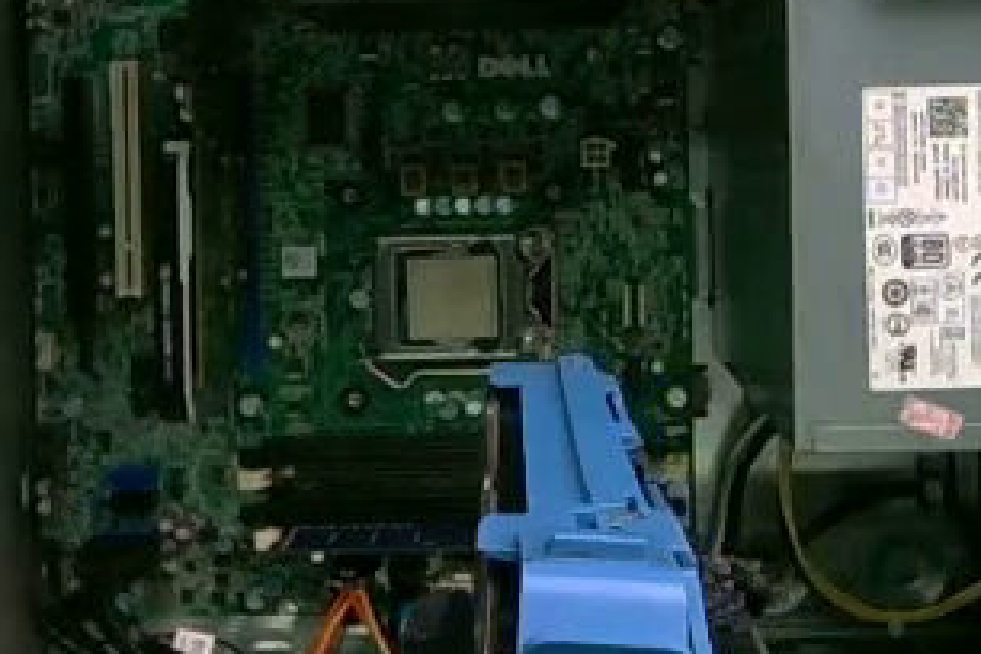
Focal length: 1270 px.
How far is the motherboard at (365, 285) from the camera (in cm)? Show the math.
Physical size ≈ 24.1 cm
Opposite edges: (36, 292), (690, 279)
Apparent size = √((690 - 36)² + (292 - 279)²) = 654 px
Distance from the camera = focal length · physical size / apparent size = 1270 · 24.1 / 654 = 46.8 cm
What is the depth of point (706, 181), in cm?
47.1
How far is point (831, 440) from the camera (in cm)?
32.4
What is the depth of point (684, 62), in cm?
46.5
